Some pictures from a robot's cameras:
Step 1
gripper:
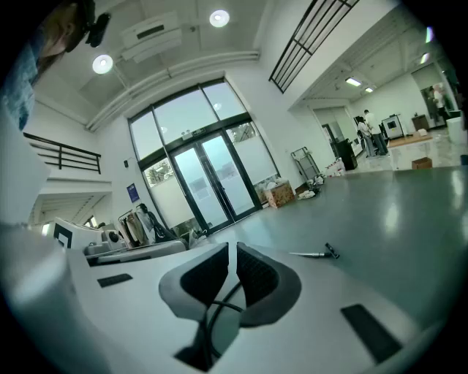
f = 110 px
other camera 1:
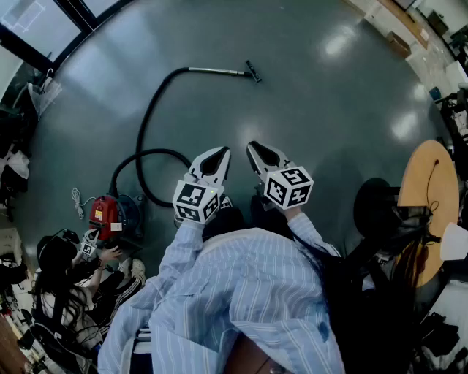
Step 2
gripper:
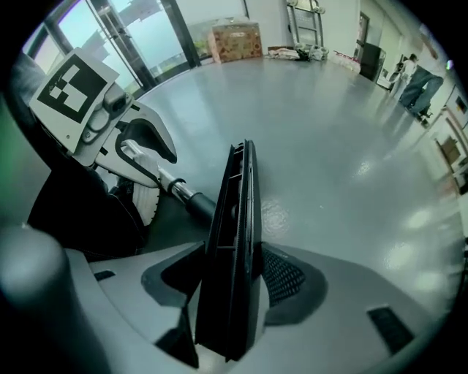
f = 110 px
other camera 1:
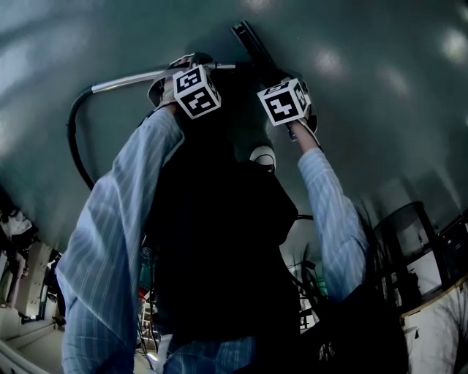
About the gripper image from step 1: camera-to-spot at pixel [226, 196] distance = 9.3 feet
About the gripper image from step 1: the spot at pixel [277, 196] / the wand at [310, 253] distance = 5.6 feet
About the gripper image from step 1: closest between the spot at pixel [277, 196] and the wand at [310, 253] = the wand at [310, 253]
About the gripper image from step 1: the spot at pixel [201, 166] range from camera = 9.0 feet
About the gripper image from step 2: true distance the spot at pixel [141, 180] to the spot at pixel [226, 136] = 0.7 feet
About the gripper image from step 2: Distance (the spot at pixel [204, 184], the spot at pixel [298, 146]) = 0.7 feet
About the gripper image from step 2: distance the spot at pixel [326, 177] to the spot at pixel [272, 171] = 0.4 feet
